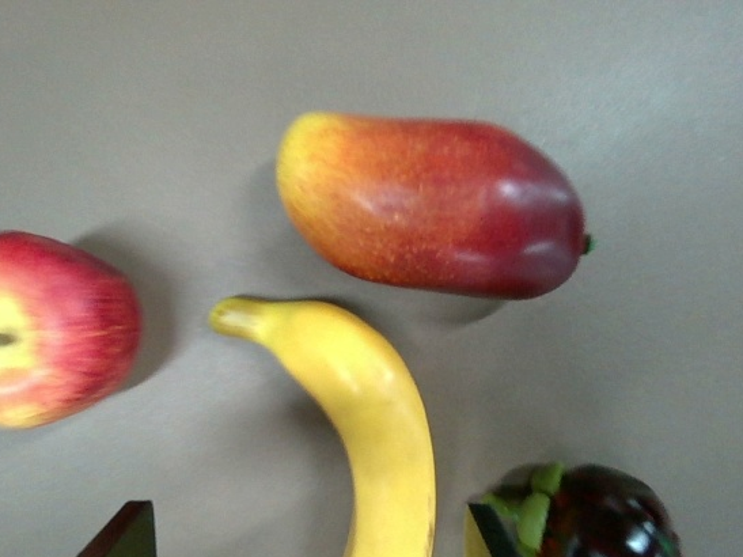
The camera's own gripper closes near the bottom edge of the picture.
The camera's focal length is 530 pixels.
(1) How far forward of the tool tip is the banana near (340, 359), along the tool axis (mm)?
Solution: Approx. 45 millimeters
